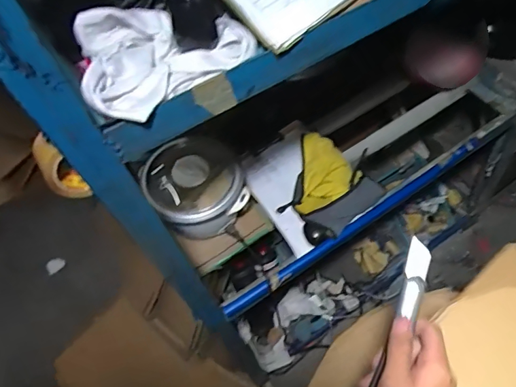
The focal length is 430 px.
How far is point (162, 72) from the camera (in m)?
0.436
